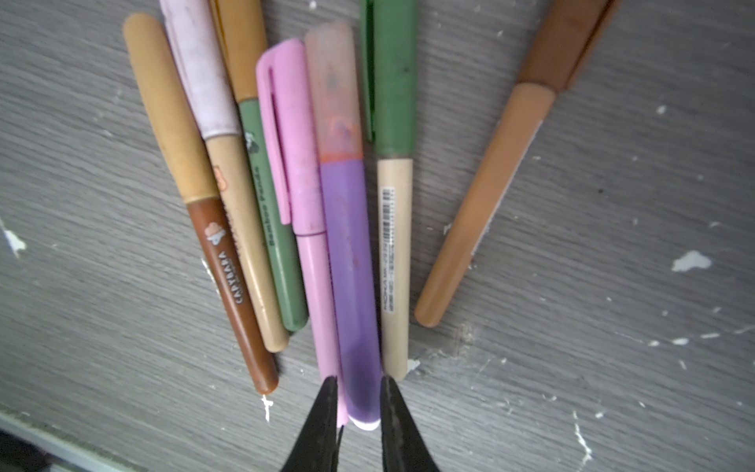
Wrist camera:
tool tip to the pale salmon cap at 332,90, in tool frame
Answer: left: 1.1cm, up: 8.9cm, forward: 2.8cm
For this image, determine the depth of the purple pen at 352,254.
Answer: 8.7cm
Is it a move to the right to line the TCP up with the pink pen at 313,266?
Answer: no
Relative to the claw's center line in the wrist camera, how far up or down is the purple pen at 352,254?
Answer: up: 4.4cm
how far do the fingers have to go forward to get to the pink pen at 313,266
Answer: 1.7cm
